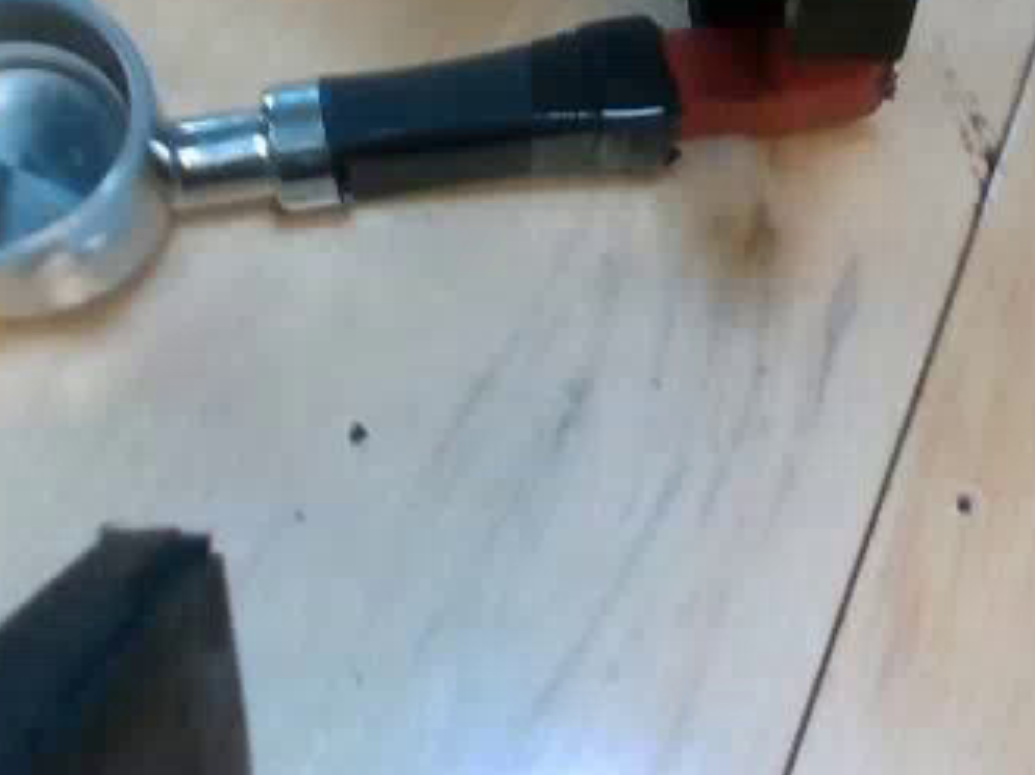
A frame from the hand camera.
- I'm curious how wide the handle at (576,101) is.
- 2.6 cm
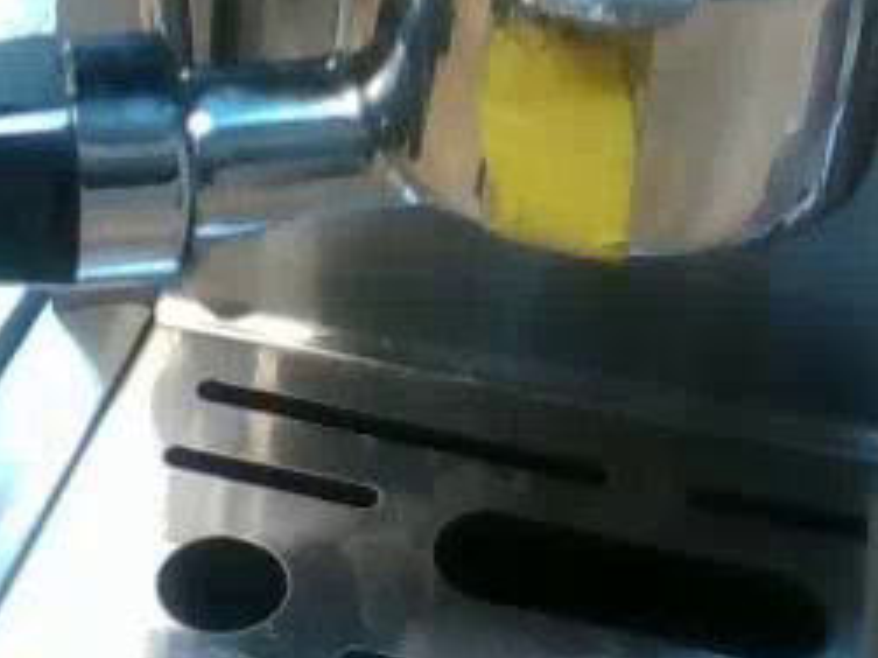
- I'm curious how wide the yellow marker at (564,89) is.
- 1.5 cm
